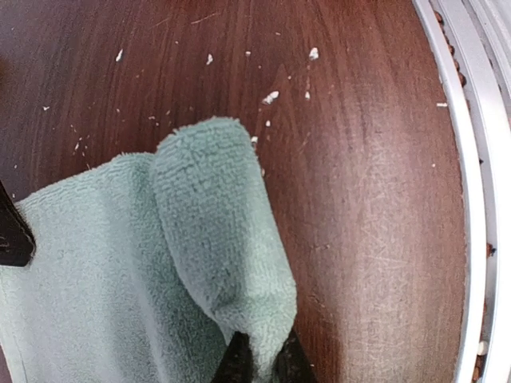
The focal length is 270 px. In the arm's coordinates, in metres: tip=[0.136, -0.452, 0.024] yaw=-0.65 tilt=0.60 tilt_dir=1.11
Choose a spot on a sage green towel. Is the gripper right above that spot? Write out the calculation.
Sage green towel: at (215, 238)
Going straight down, the gripper lands at: (265, 338)
Error right in the picture: about -0.015 m
Error up in the picture: about 0.039 m
Picture right, in the arm's axes = (cos(yaw), sin(yaw)) = (cos(-0.65), sin(-0.65)) = (0.796, -0.605)
Picture up, in the arm's axes = (-sin(yaw), cos(yaw)) = (0.605, 0.796)
Move = error right * picture right + error up * picture up = -0.015 * (0.796, -0.605) + 0.039 * (0.605, 0.796) = (0.012, 0.040) m
Goal = tip + move = (0.136, -0.452) + (0.012, 0.040) = (0.148, -0.412) m
Distance to move = sqrt(0.012^2 + 0.040^2) = 0.042 m
Lined up (within 0.02 m)? 0.042 >= 0.02, so no
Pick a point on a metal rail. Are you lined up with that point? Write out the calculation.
Metal rail: at (471, 199)
Going straight down, the gripper lands at: (265, 338)
Error right in the picture: about 0.096 m
Error up in the picture: about 0.054 m
Picture right, in the arm's axes = (cos(yaw), sin(yaw)) = (cos(-0.65), sin(-0.65)) = (0.796, -0.605)
Picture up, in the arm's axes = (-sin(yaw), cos(yaw)) = (0.605, 0.796)
Move = error right * picture right + error up * picture up = 0.096 * (0.796, -0.605) + 0.054 * (0.605, 0.796) = (0.109, -0.015) m
Goal = tip + move = (0.136, -0.452) + (0.109, -0.015) = (0.245, -0.467) m
Distance to move = sqrt(0.109^2 + (-0.015)^2) = 0.110 m
Lined up (within 0.02 m)? 0.110 >= 0.02, so no
